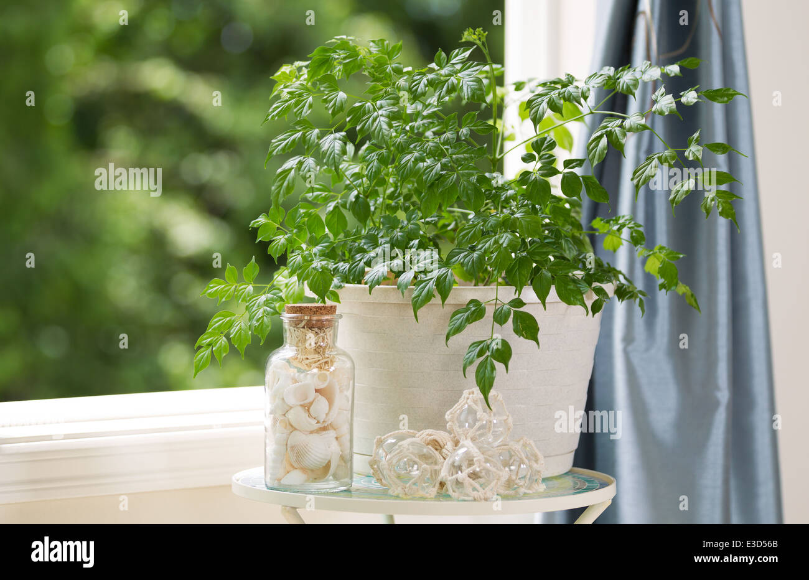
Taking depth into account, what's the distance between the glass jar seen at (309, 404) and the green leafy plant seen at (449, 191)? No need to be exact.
About 9 inches.

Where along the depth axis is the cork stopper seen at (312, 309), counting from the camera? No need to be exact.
About 38 inches.

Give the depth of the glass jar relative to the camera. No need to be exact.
About 37 inches.

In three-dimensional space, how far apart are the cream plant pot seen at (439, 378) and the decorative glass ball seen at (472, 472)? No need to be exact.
About 4 inches.

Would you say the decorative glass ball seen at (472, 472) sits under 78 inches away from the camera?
Yes.

